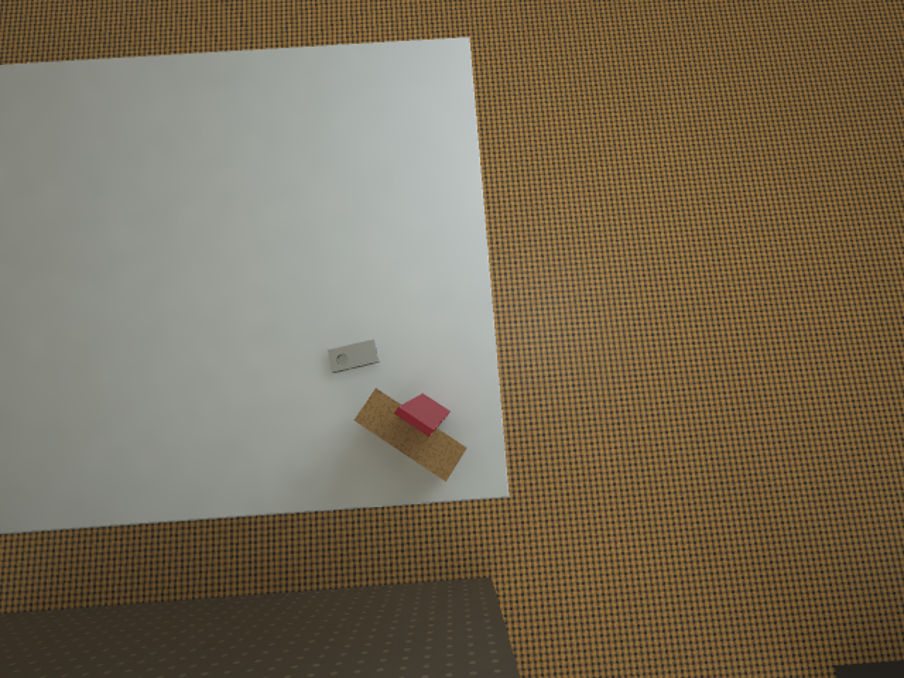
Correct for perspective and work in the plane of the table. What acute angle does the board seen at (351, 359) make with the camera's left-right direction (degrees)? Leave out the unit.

13

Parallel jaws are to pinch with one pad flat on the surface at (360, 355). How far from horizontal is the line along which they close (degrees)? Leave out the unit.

90

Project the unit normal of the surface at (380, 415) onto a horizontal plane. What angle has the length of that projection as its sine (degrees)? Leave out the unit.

0

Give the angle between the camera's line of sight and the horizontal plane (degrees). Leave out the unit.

79

